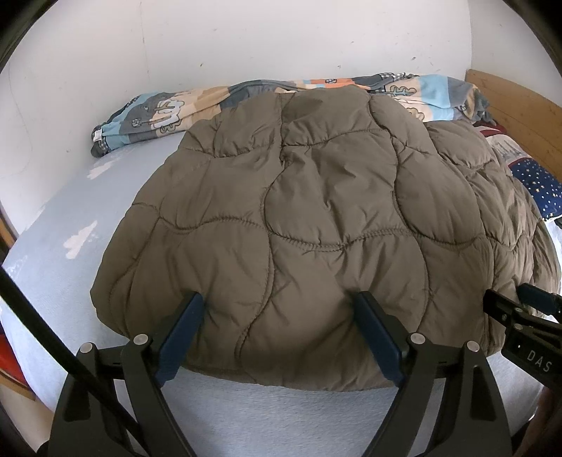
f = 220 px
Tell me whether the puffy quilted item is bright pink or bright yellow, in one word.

Neither

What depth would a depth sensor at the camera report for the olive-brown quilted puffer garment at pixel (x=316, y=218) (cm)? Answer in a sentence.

The depth is 13.2 centimeters.

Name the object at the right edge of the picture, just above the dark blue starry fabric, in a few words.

A wooden headboard

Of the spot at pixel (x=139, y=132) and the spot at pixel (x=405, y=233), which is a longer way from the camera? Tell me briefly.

The spot at pixel (x=139, y=132).

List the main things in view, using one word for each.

Garment, bed, blanket, headboard, gripper, wall

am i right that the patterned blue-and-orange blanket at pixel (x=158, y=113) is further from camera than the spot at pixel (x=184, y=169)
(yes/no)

Yes

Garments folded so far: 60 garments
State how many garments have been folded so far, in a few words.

60 garments

